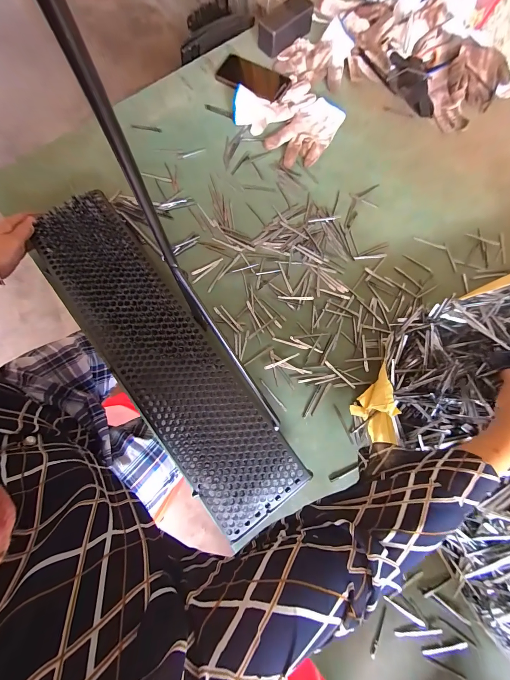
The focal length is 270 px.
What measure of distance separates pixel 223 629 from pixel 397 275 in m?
0.56

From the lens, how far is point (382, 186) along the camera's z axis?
584 mm

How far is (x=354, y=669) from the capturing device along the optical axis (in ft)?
1.25

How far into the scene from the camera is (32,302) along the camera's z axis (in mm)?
1196

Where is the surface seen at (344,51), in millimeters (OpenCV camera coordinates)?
(205, -657, 643)

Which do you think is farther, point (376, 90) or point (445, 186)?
point (376, 90)

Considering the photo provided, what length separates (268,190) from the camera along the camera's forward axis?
580mm

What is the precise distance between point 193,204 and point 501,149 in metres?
0.67

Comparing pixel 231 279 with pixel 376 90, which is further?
pixel 376 90

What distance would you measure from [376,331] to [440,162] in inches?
16.04

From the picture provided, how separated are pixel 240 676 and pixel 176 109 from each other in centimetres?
88.1

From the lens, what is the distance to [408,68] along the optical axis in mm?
632

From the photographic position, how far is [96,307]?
43.6 cm

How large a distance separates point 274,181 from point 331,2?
491 millimetres

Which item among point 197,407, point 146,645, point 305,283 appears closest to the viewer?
point 146,645

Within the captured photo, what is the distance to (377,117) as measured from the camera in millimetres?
625

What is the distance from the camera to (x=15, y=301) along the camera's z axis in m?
1.19

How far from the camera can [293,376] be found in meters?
0.48

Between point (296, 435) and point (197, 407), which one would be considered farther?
point (296, 435)

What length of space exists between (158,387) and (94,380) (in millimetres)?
229

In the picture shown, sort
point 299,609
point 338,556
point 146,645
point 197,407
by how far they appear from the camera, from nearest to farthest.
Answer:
point 146,645
point 299,609
point 338,556
point 197,407

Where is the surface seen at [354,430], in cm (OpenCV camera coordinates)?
(17.2, 15.6, 46.2)

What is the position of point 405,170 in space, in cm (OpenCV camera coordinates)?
(32.0, -35.7, 58.7)
